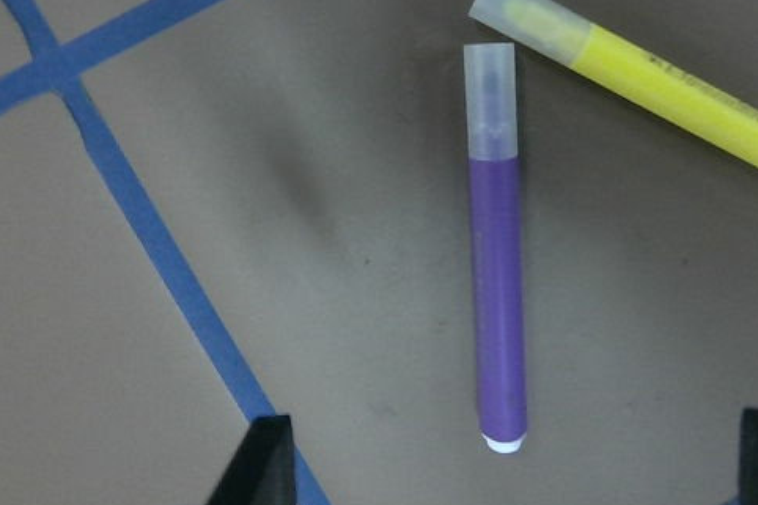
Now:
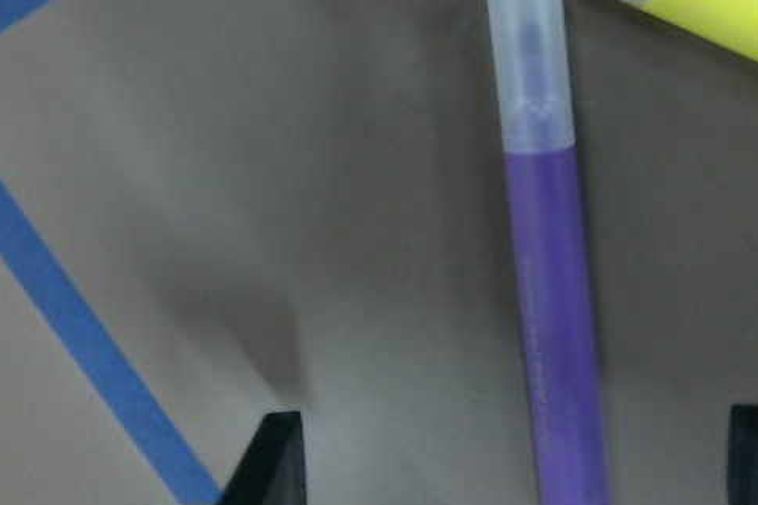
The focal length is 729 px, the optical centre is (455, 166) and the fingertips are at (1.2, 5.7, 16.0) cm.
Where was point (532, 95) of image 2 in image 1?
[489, 121]
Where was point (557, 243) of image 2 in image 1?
[501, 222]
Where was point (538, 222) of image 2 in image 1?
[488, 208]
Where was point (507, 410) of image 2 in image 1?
[459, 337]
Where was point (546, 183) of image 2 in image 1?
[496, 181]
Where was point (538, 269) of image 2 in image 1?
[487, 240]
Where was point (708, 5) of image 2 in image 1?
[612, 70]
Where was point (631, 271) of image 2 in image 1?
[553, 246]
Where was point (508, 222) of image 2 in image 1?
[469, 206]
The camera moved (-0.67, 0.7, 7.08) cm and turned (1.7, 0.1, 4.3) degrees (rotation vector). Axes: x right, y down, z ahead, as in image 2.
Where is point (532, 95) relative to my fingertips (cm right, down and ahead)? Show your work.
In image 1: (489, 121)
Lens distortion: small
Corrected for the turn = (489, 121) rotated by (-1.7, -0.1, -4.3) degrees = (485, 140)
Disparity in x = 485 - 532 = -47 px
Pixels from centre = 485 - 455 = 30 px
Depth = (focal length * move right - pixels from centre * move ahead) / disparity = (729 * (-0.67) - 30 * 7.08) / (-47) = (-488.43 - 212.4) / (-47) = -700.83 / (-47) = 14.9 cm
Right of the camera = (x - centre x) * depth / focal length = (532 - 455) * 14.9 / 729 = 1.6 cm
Down from the camera = (y - centre y) * depth / focal length = (95 - 166) * 14.9 / 729 = -1.5 cm
Offset = (right, down, depth) - fingertips = (1.6, -1.5, 14.9) - (1.2, 5.7, 16.0) = (0.4, -7.2, -1.1) cm
Is that point where the fingertips would close? no
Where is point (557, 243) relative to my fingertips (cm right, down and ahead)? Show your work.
In image 1: (501, 222)
Lens distortion: small
Corrected for the turn = (501, 222) rotated by (-1.7, -0.1, -4.3) degrees = (505, 240)
Disparity in x = 505 - 557 = -52 px
Pixels from centre = 505 - 455 = 50 px
Depth = (focal length * move right - pixels from centre * move ahead) / disparity = (729 * (-0.67) - 50 * 7.08) / (-52) = (-488.43 - 354) / (-52) = -842.43 / (-52) = 16.2 cm
Right of the camera = (x - centre x) * depth / focal length = (557 - 455) * 16.2 / 729 = 2.3 cm
Down from the camera = (y - centre y) * depth / focal length = (243 - 166) * 16.2 / 729 = 1.7 cm
Offset = (right, down, depth) - fingertips = (2.3, 1.7, 16.2) - (1.2, 5.7, 16.0) = (1.1, -4.0, 0.2) cm
Is that point where the fingertips would close? no
